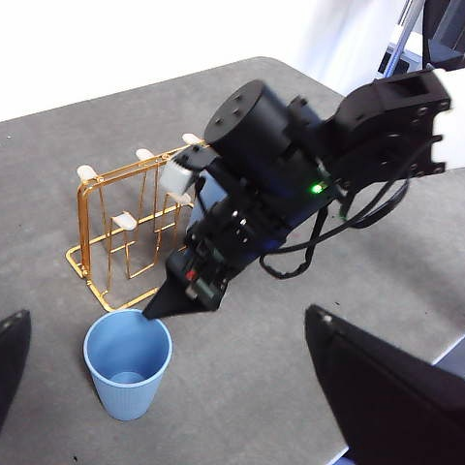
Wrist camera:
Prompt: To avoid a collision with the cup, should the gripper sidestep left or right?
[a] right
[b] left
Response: [a] right

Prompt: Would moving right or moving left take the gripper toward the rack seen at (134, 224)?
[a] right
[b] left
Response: [b] left

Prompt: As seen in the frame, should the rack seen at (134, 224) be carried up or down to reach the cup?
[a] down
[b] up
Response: [a] down

